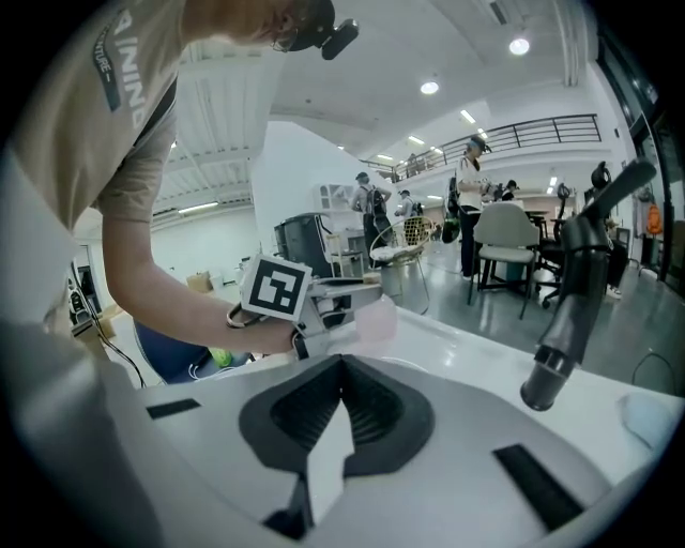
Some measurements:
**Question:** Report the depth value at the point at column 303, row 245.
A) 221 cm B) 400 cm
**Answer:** A) 221 cm

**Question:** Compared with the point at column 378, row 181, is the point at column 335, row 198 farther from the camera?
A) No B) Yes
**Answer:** A) No

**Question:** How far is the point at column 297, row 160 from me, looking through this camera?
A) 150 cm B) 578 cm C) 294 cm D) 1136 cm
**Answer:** C) 294 cm

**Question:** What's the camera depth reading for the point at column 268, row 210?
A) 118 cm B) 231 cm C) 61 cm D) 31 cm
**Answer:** B) 231 cm

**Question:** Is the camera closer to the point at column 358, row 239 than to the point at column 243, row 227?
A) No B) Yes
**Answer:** B) Yes

